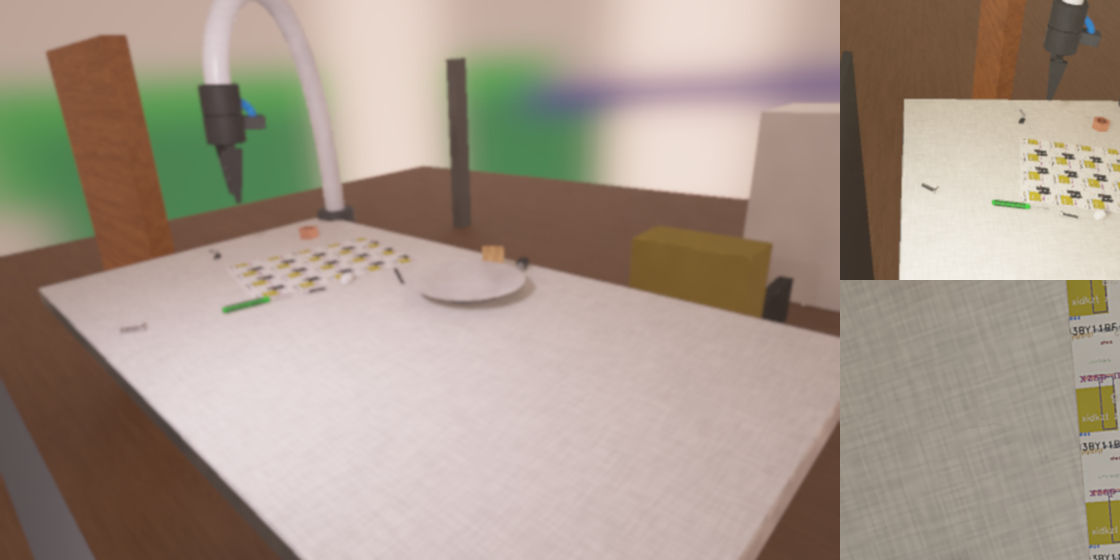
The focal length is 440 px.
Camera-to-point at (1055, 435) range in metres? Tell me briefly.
0.235 m.
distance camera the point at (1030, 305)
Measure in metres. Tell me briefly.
Estimated at 0.234 m.
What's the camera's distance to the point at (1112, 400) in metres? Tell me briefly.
Estimated at 0.230 m.
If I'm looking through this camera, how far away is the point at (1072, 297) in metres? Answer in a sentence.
It's 0.230 m away.
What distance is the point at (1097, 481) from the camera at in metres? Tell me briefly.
0.233 m.
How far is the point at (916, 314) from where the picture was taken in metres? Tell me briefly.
Somewhere near 0.243 m.
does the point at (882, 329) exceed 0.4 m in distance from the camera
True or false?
false
